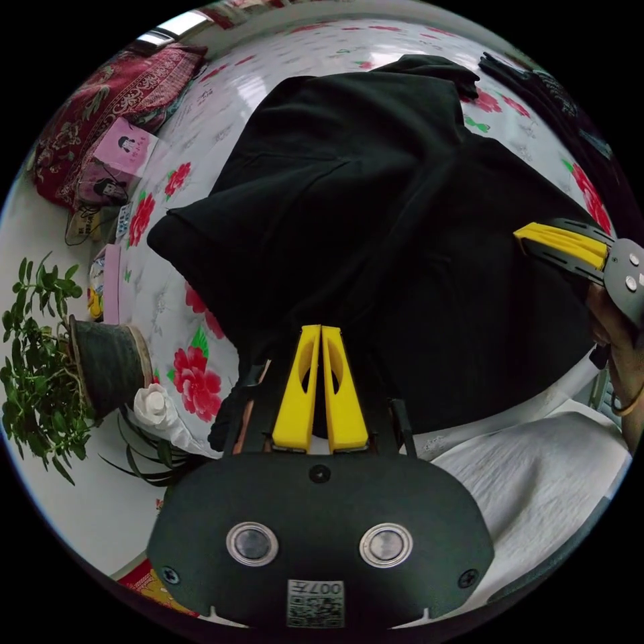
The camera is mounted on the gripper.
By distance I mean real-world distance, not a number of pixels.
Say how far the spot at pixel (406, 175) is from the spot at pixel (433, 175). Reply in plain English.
The distance separating the spot at pixel (406, 175) and the spot at pixel (433, 175) is roughly 0.9 inches.

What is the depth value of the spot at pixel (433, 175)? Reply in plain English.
The spot at pixel (433, 175) lies at roughly 4.2 inches from the camera.

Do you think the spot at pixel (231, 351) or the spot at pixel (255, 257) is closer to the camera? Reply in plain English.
Between the spot at pixel (231, 351) and the spot at pixel (255, 257), the lens is nearest to the spot at pixel (255, 257).

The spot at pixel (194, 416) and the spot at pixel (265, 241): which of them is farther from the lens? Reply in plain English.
Of the spot at pixel (194, 416) and the spot at pixel (265, 241), the camera is farther from the spot at pixel (194, 416).

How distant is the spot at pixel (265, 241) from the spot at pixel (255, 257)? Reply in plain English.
From the spot at pixel (255, 257) to the spot at pixel (265, 241) it is 0.5 inches.

